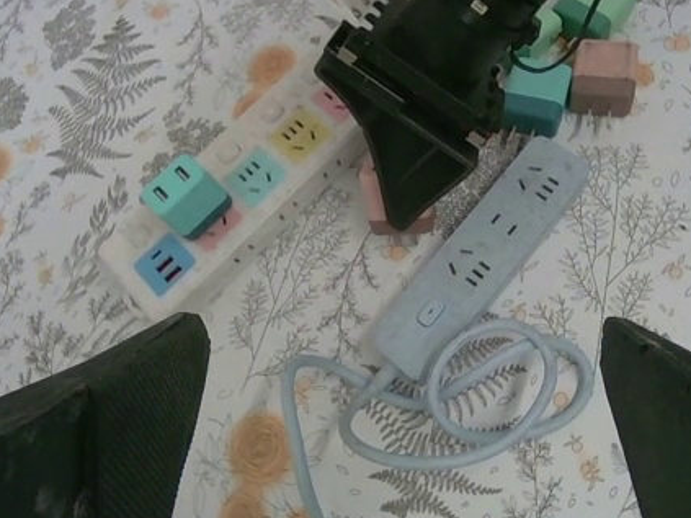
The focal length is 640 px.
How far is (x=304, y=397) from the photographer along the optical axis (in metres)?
0.416

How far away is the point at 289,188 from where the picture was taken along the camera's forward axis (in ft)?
1.433

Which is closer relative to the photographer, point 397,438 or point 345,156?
point 397,438

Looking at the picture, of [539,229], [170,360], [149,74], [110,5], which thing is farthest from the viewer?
[110,5]

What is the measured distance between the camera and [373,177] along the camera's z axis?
1.328 feet

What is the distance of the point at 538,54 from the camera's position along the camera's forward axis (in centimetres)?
44.7

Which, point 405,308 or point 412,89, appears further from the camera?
point 405,308

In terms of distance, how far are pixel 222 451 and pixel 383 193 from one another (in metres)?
0.194

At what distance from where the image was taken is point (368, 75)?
32.4 centimetres

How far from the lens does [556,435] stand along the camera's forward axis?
36.9cm

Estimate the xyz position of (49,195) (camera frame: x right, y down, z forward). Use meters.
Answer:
(-0.234, -0.051, 0.525)

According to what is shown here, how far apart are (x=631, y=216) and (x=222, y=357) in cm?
28.5

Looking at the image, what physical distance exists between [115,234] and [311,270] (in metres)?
0.140

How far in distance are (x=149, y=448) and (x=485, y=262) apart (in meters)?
0.294

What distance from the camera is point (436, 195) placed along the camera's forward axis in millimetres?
373

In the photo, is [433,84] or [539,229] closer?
[433,84]

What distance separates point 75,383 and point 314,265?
0.343m

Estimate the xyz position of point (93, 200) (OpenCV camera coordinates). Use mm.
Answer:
(-195, -46, 512)

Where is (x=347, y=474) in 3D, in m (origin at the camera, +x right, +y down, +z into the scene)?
(0.002, 0.131, 0.393)

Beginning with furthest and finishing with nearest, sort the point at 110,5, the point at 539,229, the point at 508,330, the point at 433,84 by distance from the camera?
the point at 110,5 → the point at 539,229 → the point at 508,330 → the point at 433,84

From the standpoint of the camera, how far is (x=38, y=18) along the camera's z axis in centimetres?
60.0

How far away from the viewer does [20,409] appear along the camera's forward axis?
0.305 ft

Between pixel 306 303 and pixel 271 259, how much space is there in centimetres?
4.3
